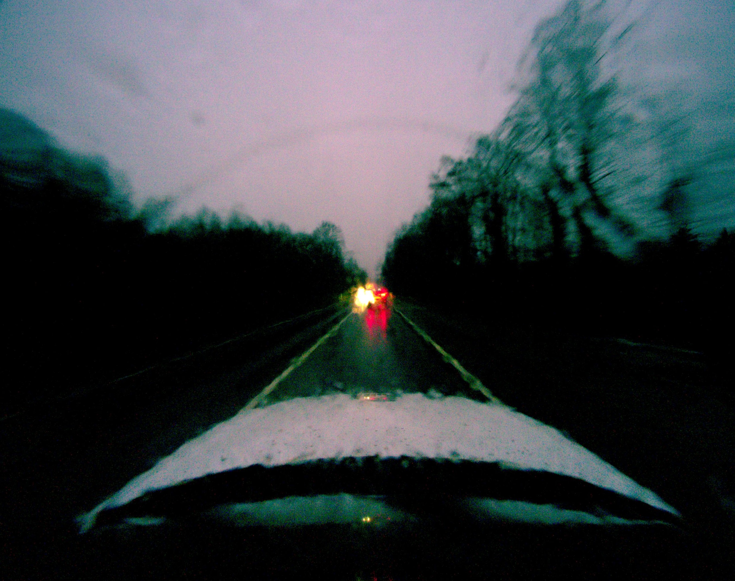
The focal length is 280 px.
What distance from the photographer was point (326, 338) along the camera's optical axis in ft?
30.3

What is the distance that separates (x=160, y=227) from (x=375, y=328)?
19238 millimetres

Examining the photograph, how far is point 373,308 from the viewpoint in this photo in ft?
79.2

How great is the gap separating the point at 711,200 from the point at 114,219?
30.8 m

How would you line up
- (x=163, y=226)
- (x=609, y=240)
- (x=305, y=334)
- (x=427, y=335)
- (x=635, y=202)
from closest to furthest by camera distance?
(x=427, y=335) → (x=305, y=334) → (x=609, y=240) → (x=635, y=202) → (x=163, y=226)

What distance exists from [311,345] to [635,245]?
1526 centimetres

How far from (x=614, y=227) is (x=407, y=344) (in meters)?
11.9

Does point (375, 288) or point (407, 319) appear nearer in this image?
point (407, 319)

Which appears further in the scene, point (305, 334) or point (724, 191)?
point (724, 191)

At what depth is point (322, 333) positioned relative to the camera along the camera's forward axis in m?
8.82

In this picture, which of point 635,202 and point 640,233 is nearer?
point 640,233

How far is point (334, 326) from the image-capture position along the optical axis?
11.1m

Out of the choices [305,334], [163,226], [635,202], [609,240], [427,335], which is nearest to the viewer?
[427,335]

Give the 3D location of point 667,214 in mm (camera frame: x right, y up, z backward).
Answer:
(15066, 3769, -14041)

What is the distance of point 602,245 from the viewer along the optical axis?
12711 millimetres

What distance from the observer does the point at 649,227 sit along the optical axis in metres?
12.4

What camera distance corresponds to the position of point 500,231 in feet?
77.0

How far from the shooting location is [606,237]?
12.6 meters

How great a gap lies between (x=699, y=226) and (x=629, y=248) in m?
2.82

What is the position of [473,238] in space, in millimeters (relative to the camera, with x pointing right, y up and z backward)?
(10450, 5114, -28434)

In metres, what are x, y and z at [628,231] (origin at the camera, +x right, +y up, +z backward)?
(11.25, 2.50, -12.10)

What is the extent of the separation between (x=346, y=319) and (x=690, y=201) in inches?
723

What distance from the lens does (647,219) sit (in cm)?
1291
